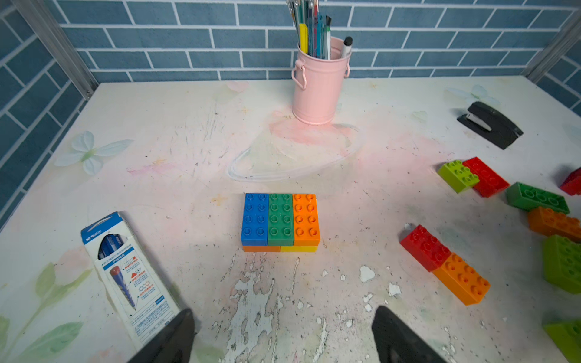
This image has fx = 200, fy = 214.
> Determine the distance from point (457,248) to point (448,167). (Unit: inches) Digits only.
5.1
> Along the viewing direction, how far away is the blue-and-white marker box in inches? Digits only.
9.3
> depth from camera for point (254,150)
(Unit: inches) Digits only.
14.7
